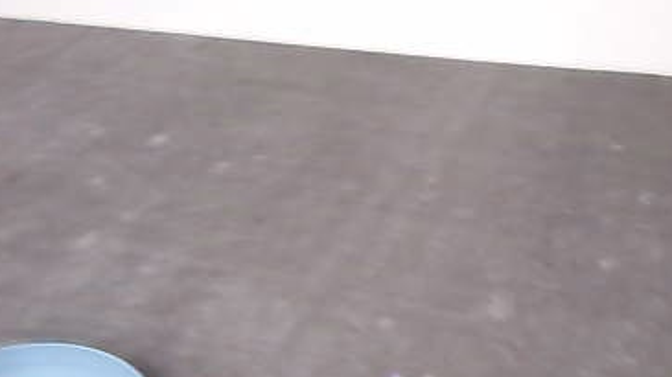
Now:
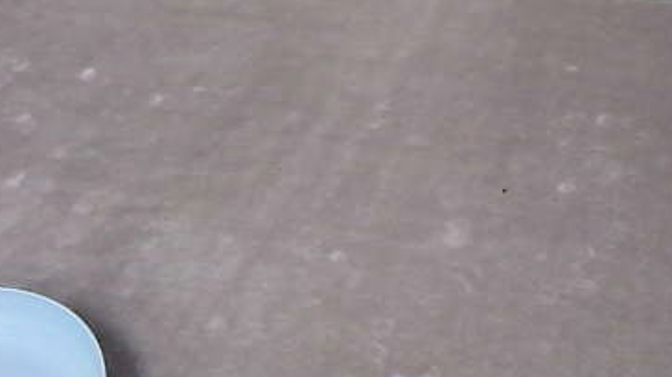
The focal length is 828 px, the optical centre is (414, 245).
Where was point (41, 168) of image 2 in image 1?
[111, 229]
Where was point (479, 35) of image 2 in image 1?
[527, 112]
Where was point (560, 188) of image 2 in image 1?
[603, 264]
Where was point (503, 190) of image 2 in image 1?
[547, 264]
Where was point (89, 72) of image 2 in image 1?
[159, 139]
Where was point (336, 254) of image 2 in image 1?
[384, 322]
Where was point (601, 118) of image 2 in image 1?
[645, 197]
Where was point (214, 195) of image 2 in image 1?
[271, 260]
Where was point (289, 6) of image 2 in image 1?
[347, 80]
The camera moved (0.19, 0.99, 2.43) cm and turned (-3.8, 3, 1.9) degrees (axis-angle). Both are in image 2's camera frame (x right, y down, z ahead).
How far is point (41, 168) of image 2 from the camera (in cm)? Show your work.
Match in image 1: (111, 229)
Lens distortion: small
Without the rotation = (111, 229) rotated by (3.8, -3, -1.9) degrees = (58, 184)
Shift in x = 58 - 41 = 17 px
Pixels from centre = 58 - 414 = -356 px
Depth = (focal length * move right - pixels from centre * move ahead) / shift = (828 * 0.19 - (-356) * 2.43) / 17 = (157.32 - (-865.08)) / 17 = 1022.4 / 17 = 60.1 cm
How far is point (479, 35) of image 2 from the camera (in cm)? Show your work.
Match in image 1: (527, 112)
Lens distortion: small
Without the rotation = (527, 112) rotated by (3.8, -3, -1.9) degrees = (479, 53)
Shift in y = 53 - 35 = 18 px
Pixels from centre = 53 - 245 = -192 px
Depth = (focal length * move down - pixels from centre * move ahead) / shift = (828 * 0.99 - (-192) * 2.43) / 18 = (819.72 - (-466.56)) / 18 = 1286.28 / 18 = 71.5 cm
